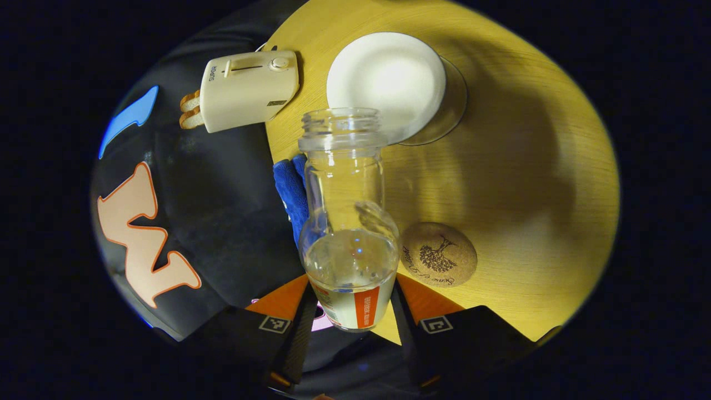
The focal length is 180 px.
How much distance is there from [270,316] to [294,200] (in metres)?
0.224

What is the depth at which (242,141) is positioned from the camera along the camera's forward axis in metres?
0.368

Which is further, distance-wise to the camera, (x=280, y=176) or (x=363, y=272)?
(x=280, y=176)

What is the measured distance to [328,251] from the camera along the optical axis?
0.280 feet

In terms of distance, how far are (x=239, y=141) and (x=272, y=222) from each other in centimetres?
26.0

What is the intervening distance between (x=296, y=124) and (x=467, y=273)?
340 mm

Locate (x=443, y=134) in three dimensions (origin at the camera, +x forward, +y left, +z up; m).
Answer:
(0.111, -0.065, 0.057)

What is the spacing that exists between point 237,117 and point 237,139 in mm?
161

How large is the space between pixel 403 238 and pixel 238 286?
0.453 m

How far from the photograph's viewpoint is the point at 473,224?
0.122 meters

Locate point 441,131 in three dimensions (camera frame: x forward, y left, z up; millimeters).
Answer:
(111, -63, 60)

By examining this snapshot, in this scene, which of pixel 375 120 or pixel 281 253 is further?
pixel 281 253

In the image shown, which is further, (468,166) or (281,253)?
(281,253)

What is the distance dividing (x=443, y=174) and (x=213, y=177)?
1.502 ft

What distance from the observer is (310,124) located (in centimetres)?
7.0

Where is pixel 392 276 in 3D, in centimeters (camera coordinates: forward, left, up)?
(9.7, -2.3, -5.1)

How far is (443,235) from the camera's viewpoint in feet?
0.483

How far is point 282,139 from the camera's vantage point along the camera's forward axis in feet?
1.086

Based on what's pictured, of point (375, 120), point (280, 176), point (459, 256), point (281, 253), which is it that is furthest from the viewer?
point (281, 253)

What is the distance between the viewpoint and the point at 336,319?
4.17 inches

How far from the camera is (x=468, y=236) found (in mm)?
128

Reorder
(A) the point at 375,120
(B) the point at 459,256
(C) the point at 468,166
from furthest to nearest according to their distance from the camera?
(B) the point at 459,256 > (C) the point at 468,166 > (A) the point at 375,120

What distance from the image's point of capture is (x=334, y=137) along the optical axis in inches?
2.70
